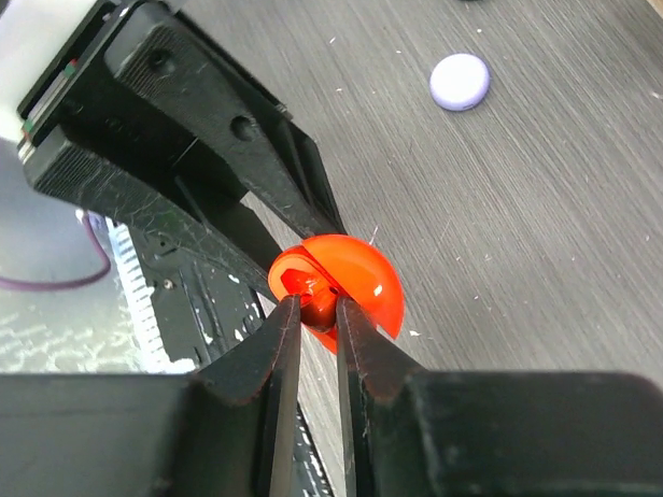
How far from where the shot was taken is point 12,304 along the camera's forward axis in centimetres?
45.9

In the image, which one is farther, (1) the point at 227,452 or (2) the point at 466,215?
(2) the point at 466,215

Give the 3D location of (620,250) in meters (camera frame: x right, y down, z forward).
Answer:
(0.218, 0.001, 0.319)

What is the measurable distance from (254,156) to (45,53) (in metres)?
0.070

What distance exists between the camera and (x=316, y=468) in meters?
0.345

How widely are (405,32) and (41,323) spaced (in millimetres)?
477

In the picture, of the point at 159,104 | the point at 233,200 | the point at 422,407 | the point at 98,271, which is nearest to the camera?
the point at 422,407

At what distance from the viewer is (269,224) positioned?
399mm

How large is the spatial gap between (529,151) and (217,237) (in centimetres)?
29.0

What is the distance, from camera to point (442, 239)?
35.5 centimetres

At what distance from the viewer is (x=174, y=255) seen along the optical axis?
415 millimetres

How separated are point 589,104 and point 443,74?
11.9cm

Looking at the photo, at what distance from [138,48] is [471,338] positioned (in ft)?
0.987

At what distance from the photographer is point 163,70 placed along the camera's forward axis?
125mm

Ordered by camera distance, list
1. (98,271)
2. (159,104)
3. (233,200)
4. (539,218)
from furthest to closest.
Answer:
(98,271), (539,218), (233,200), (159,104)

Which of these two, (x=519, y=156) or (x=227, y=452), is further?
(x=519, y=156)

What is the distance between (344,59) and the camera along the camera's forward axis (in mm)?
411

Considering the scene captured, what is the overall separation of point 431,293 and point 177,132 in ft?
0.815

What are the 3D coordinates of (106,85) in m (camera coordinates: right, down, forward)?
(-0.071, -0.051, 0.131)

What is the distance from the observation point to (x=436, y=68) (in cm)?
36.5

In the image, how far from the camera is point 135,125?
0.484 feet

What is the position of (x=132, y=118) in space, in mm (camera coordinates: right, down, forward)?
(-69, -45, 145)

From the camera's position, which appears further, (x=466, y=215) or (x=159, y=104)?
(x=466, y=215)
